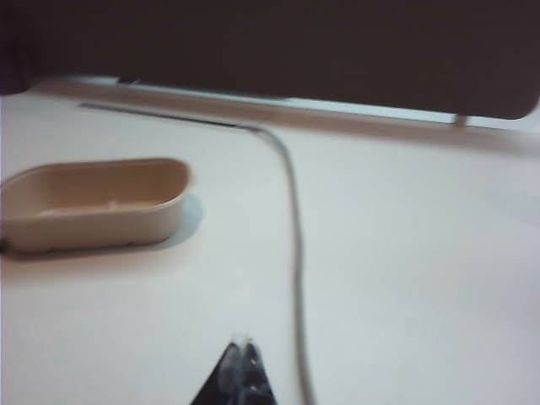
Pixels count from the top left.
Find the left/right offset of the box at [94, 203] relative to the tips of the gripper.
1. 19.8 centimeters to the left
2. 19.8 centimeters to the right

1

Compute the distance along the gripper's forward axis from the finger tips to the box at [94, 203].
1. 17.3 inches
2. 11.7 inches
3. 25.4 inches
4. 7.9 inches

2

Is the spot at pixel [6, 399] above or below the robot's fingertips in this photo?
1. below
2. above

1

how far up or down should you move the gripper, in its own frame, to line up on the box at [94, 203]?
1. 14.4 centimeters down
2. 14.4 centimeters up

1

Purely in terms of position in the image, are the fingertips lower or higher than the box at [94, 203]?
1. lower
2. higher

1

